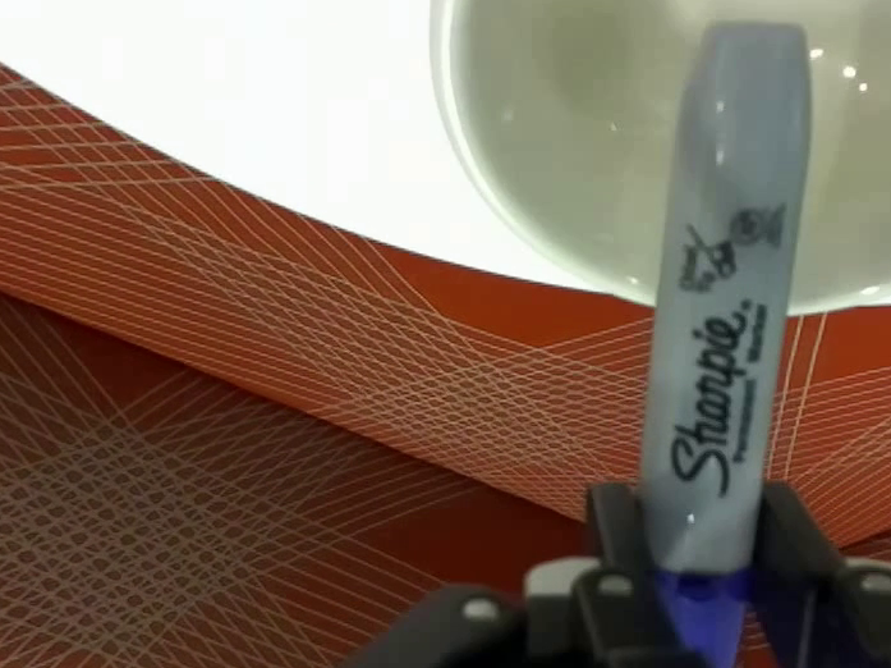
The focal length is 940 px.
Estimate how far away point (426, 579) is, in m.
0.856
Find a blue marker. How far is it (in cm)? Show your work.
Pixel: (747, 100)
Edge pixels: (652, 342), (779, 357)
Apparent span = sqrt((779 - 652)**2 + (357 - 342)**2) = 128 px
True span ~ 2.0 cm
Distance = focal length * true span / apparent span = 940 * 2.0 / 128 = 14.7 cm
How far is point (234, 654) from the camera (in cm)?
75.8
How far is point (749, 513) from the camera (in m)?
0.160
